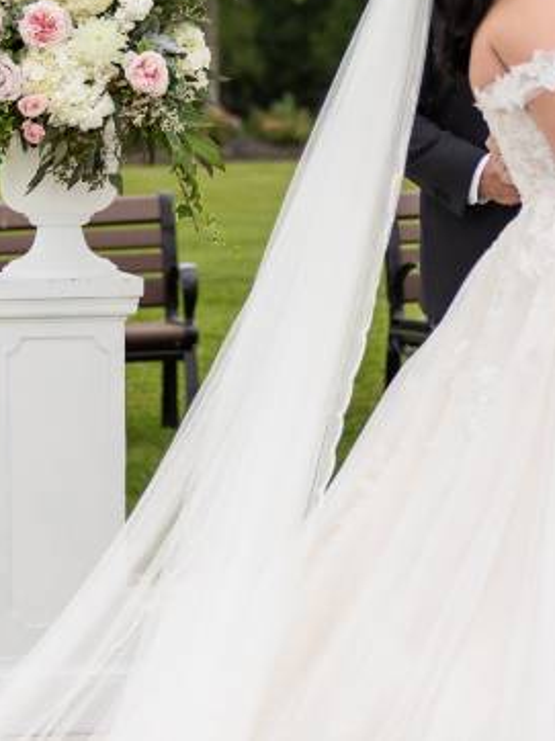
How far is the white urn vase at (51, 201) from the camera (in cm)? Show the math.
Endpoints: (32, 149), (32, 278)
Physical size ≈ 32.2 cm
Apparent size = 278 − 149 = 129 px
Focal length ≈ 3960 px
Distance from the camera = focal length × physical size ÷ apparent size = 3960 × 32.2 ÷ 129 = 988.5 cm
